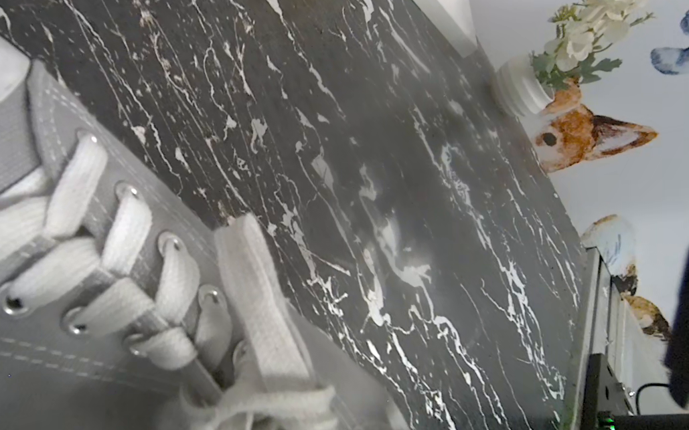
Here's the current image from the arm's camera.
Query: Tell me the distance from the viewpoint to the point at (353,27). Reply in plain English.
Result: The point at (353,27) is at a depth of 348 millimetres.
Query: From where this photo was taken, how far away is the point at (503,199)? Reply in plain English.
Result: From the lens, the point at (503,199) is about 477 millimetres away.
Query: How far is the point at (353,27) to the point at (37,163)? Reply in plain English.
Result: The point at (353,27) and the point at (37,163) are 294 millimetres apart.
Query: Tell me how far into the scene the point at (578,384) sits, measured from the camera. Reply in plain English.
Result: From the lens, the point at (578,384) is about 467 millimetres away.
